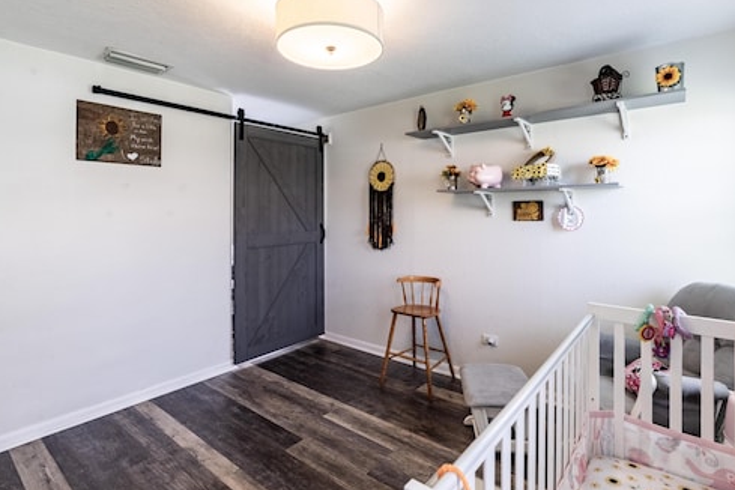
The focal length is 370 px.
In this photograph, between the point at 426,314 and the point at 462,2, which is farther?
the point at 426,314

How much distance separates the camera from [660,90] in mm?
1984

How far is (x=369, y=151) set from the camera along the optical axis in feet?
12.1

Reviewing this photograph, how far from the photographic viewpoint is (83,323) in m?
2.60

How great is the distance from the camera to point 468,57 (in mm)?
2386

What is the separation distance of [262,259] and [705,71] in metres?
3.51

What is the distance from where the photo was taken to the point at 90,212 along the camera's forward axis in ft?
8.44

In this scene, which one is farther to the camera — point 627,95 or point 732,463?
point 627,95

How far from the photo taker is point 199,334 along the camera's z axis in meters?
3.22

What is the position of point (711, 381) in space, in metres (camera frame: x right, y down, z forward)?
(1.26, 0.49, 1.37)

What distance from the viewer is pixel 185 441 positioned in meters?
2.40

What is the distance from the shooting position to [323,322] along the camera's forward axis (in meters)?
4.22

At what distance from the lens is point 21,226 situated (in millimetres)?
2314

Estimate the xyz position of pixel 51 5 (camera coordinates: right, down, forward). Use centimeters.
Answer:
(-154, -118, 180)

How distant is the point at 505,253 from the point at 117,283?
285 cm

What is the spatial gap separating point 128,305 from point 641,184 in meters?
3.57

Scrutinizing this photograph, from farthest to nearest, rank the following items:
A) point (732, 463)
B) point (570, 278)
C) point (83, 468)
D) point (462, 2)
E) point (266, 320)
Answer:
point (266, 320)
point (570, 278)
point (83, 468)
point (462, 2)
point (732, 463)

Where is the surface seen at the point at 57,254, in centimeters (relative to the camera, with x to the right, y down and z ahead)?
(-196, 5, 246)

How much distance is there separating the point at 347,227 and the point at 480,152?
1609 millimetres

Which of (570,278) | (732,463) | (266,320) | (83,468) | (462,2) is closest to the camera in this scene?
(732,463)

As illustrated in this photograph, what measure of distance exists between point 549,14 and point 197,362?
3466 millimetres

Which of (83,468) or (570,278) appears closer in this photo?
(83,468)

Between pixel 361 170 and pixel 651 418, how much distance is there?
294 cm
